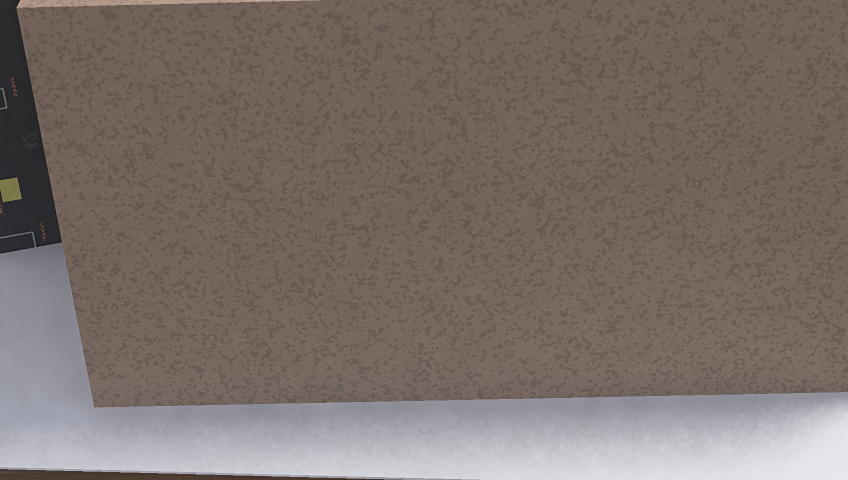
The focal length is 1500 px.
Question: Let me know the depth of the spot at pixel column 708, row 367.
(1) 1.417 m (2) 0.743 m
Answer: (2) 0.743 m

Question: What is the distance between the camera and the spot at pixel column 429, row 20?
(1) 0.317 m (2) 0.639 m
Answer: (2) 0.639 m

Question: Give the depth of the spot at pixel column 667, row 250 relative to the camera.
(1) 0.331 m (2) 0.155 m (3) 1.499 m (4) 0.704 m
Answer: (4) 0.704 m

Question: Work out how far the spot at pixel column 625, row 222 is from the spot at pixel column 40, row 462.
(1) 0.653 m (2) 0.444 m (3) 0.303 m
Answer: (3) 0.303 m

Question: I want to know how far the spot at pixel column 785, row 243 is from the camera.
(1) 0.702 m (2) 1.391 m
Answer: (1) 0.702 m

Question: Estimate how far from the lens the spot at pixel column 471, row 154 is.
(1) 0.675 m (2) 1.196 m (3) 2.117 m
Answer: (1) 0.675 m

